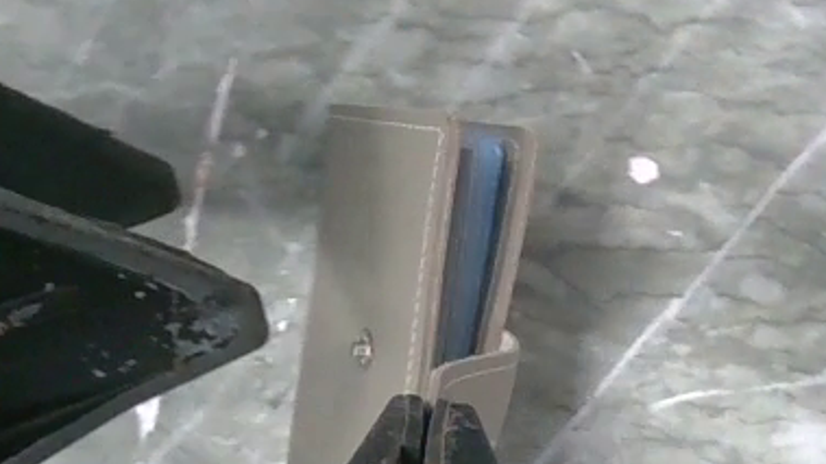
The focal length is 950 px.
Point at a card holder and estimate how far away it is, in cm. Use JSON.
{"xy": [406, 166], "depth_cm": 19.3}
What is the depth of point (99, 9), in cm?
27.3
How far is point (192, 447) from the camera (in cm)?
28.0
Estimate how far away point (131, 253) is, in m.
0.156
